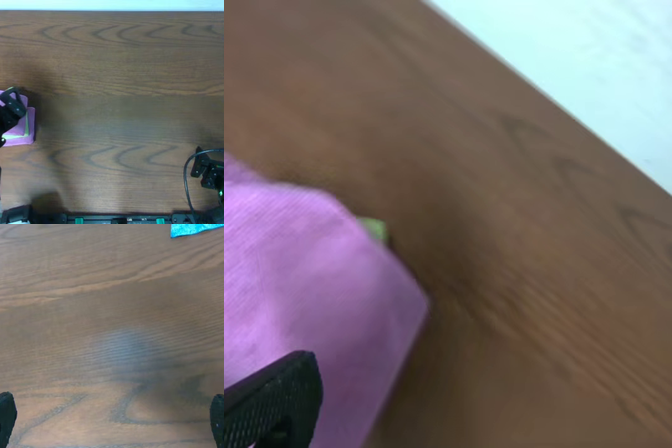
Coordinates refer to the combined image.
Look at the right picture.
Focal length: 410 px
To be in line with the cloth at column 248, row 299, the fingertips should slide 11.9cm to the left.
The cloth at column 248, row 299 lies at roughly 19.2cm from the camera.
